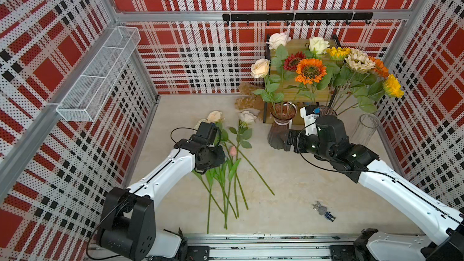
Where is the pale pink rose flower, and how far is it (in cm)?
(279, 41), 79.6 cm
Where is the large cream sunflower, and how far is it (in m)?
(357, 59), 0.756 m
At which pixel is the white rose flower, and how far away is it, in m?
(318, 45), 0.801 m
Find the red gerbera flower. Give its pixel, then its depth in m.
(290, 62), 0.790 m
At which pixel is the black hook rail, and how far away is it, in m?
(242, 17), 0.902 m
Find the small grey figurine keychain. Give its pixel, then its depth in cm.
(322, 210), 83.5 cm
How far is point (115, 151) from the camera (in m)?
0.94
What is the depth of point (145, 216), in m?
0.42
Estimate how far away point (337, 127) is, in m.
0.56
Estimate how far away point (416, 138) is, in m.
0.93
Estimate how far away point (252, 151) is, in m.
1.02
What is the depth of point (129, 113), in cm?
105.2
